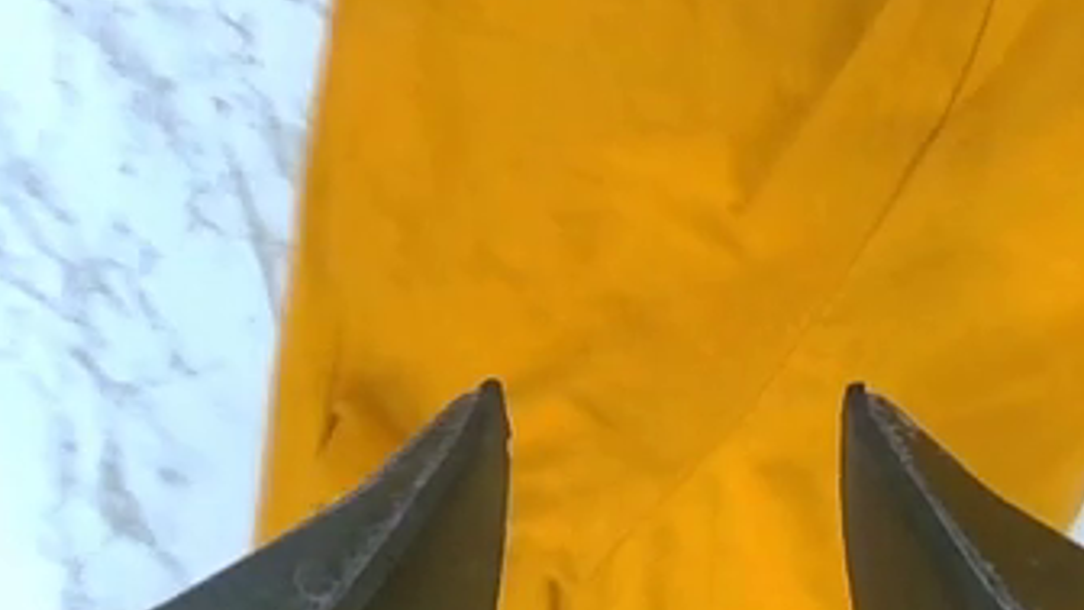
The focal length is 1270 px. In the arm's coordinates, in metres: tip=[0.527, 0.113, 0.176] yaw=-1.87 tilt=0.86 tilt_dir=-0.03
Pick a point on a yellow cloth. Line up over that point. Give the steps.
Yellow cloth: pixel (827, 20)
Spot straight below the gripper: (865, 312)
Gap right in the image ≈ -0.008 m
Gap up in the image ≈ 0.067 m
Image right, in the arm's axes = (cos(yaw), sin(yaw)) = (cos(-1.87), sin(-1.87)) = (-0.295, -0.956)
Image up, in the arm's axes = (-sin(yaw), cos(yaw)) = (0.956, -0.295)
Move = gap right × image right + gap up × image up = -0.008 × (-0.295, -0.956) + 0.067 × (0.956, -0.295) = (0.066, -0.012) m
New position = tip + move = (0.527, 0.113) + (0.066, -0.012) = (0.593, 0.101) m
Length of the move = √(0.066² + (-0.012)²) = 0.067 m
Lined up before the move (within 0.02 m)? 0.067 ≥ 0.02, so no
